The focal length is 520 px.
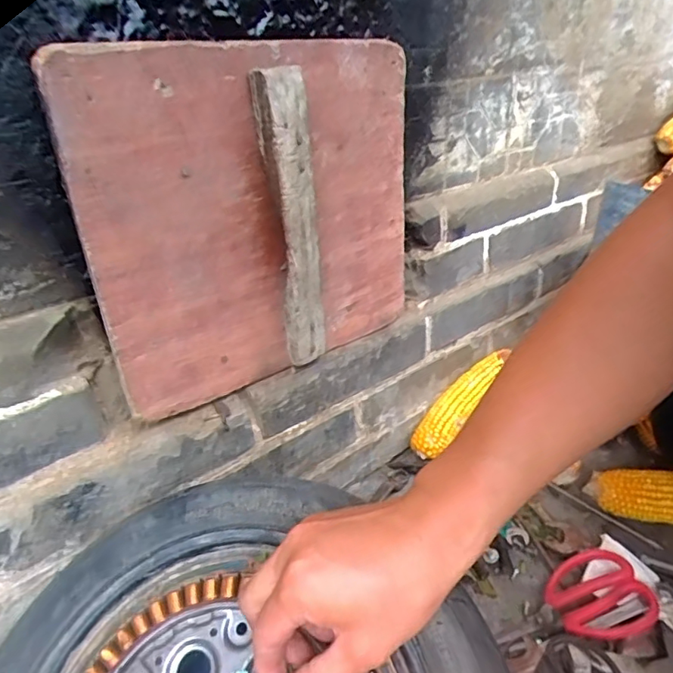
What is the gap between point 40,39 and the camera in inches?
13.34

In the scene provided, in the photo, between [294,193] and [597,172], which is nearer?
[294,193]

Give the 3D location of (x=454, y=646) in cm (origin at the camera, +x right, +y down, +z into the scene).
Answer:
(6.9, 18.2, 30.5)

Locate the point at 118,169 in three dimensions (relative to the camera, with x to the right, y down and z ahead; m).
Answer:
(-0.158, -0.121, 0.376)

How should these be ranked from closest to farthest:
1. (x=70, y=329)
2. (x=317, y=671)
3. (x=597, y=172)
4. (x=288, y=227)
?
(x=317, y=671) < (x=70, y=329) < (x=288, y=227) < (x=597, y=172)

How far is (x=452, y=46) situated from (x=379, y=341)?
1.084 ft

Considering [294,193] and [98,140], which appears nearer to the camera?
[98,140]

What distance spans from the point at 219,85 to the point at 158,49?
0.170 feet

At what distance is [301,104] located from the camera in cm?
42.0

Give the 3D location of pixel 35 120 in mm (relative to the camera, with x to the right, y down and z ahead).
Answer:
(-201, -144, 347)

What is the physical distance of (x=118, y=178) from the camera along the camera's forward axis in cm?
37.8

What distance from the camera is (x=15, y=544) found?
39.7 centimetres

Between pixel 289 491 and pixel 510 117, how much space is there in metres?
0.549

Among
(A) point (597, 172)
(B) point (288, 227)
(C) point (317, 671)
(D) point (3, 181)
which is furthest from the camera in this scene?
(A) point (597, 172)

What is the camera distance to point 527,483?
290 mm

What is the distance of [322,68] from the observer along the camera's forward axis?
1.480 ft

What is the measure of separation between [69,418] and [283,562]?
23.1 cm

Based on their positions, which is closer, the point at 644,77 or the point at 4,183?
the point at 4,183

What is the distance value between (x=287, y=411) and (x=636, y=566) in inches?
14.34

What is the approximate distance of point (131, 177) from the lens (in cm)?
38.5

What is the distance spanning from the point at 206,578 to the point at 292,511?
77mm

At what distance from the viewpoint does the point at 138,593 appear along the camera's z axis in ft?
1.219

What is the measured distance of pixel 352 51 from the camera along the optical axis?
1.521ft
